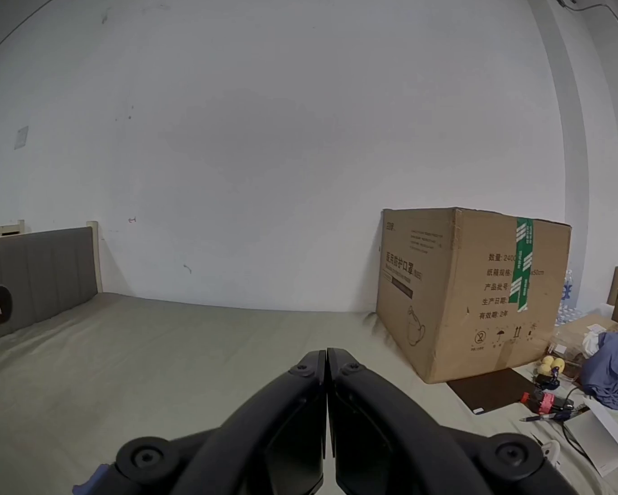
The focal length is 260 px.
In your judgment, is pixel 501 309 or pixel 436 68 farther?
pixel 436 68

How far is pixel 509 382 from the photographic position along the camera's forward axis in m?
0.55

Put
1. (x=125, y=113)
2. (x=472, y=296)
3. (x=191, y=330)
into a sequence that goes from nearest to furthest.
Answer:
1. (x=472, y=296)
2. (x=191, y=330)
3. (x=125, y=113)

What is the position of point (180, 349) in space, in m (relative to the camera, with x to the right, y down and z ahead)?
(-0.427, 0.334, 0.738)

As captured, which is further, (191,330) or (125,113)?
(125,113)

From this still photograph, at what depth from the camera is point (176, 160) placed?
1103 mm

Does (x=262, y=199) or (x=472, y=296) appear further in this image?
(x=262, y=199)

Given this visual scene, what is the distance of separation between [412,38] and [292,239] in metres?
1.30

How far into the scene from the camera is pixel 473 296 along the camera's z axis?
58.3 centimetres

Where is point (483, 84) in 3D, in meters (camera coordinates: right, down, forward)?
(1.008, -0.961, 1.062)

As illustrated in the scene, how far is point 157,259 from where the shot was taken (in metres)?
1.16

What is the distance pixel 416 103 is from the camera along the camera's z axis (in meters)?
1.09

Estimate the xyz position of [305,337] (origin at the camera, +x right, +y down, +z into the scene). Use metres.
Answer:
(-0.015, 0.335, 0.917)

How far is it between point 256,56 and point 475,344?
1.51 meters

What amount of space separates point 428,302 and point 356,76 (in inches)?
42.74

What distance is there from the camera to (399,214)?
3.176ft

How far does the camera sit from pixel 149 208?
1.13 m

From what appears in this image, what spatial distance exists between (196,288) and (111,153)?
0.89 m

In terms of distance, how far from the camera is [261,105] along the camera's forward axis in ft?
3.55

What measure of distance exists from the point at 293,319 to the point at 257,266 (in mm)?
297

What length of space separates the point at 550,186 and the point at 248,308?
2033 mm

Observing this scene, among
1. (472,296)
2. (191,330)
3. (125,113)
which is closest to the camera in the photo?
(472,296)

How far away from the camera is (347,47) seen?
1.04m
